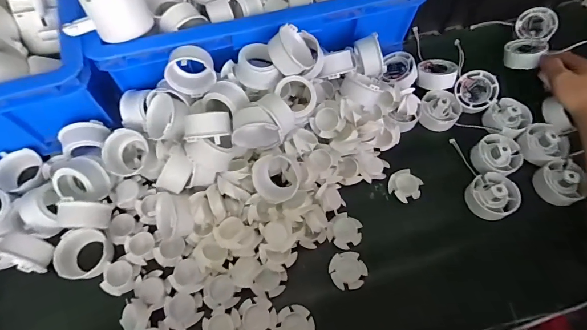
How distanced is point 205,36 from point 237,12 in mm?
47

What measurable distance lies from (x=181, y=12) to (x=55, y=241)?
289 mm

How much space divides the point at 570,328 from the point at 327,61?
3.058 feet

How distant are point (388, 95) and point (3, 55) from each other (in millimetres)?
432

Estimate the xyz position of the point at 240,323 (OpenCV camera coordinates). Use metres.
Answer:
(-0.054, 0.162, 0.334)

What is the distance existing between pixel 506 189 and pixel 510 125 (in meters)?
0.106

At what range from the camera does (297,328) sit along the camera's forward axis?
33.9 centimetres

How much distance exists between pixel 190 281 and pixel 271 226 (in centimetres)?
10.2

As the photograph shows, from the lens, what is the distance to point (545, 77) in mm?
453

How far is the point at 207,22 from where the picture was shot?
0.388 metres

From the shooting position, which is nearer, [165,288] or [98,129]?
[165,288]

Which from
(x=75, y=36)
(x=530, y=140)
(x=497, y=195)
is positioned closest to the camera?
(x=75, y=36)

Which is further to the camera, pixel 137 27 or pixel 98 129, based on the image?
pixel 98 129

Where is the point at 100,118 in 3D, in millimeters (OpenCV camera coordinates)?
(-236, -57, 403)

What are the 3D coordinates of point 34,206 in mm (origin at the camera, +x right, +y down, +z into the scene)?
(-271, 43, 345)

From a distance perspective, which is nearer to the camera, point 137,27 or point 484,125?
point 137,27

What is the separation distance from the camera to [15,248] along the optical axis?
0.333m

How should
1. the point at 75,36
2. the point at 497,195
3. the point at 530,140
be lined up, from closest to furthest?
the point at 75,36
the point at 497,195
the point at 530,140

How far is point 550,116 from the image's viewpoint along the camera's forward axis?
0.449 metres

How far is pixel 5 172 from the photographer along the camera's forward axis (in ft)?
1.310

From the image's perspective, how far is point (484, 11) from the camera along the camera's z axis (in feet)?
1.672

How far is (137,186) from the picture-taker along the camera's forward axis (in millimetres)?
394

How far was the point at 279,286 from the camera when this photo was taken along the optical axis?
1.182 feet
